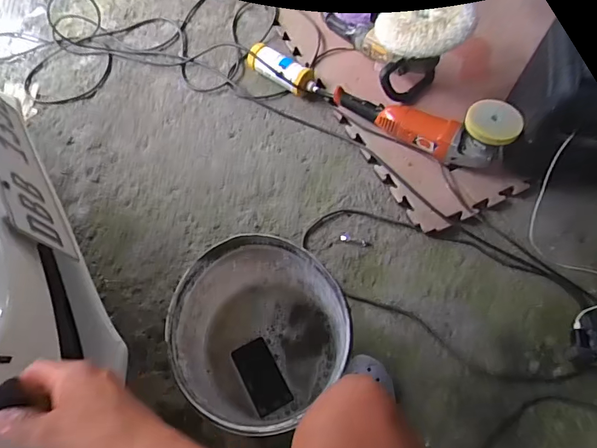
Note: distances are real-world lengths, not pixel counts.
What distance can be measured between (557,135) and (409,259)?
1.358 feet

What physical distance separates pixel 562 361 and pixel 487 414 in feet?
0.720

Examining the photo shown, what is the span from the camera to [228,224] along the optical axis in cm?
111.9

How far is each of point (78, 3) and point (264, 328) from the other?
1.419m

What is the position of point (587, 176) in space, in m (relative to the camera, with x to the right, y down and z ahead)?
(0.674, -0.112, 0.986)

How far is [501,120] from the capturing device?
0.957 metres

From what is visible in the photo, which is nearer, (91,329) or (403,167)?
(91,329)

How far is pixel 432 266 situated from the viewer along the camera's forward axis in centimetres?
103.6

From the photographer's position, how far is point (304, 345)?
0.845 metres

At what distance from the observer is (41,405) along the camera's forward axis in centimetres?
33.4

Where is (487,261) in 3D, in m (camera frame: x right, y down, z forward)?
(0.467, 0.093, 1.045)

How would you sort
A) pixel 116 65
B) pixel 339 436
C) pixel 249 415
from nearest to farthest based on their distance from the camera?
1. pixel 339 436
2. pixel 249 415
3. pixel 116 65

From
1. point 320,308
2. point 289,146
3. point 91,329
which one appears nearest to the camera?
point 91,329

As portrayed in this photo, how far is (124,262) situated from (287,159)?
0.512 meters

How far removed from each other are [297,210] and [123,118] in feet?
2.032

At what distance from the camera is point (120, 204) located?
1.151 meters

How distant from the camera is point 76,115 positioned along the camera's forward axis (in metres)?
1.301

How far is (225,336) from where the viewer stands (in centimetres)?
84.3

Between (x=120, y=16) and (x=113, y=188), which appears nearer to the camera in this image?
(x=113, y=188)

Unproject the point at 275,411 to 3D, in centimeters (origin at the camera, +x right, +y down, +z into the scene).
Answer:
(-4.3, 34.6, 78.3)

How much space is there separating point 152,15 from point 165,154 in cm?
62.8

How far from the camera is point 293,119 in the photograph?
4.153 ft

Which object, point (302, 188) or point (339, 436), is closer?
point (339, 436)
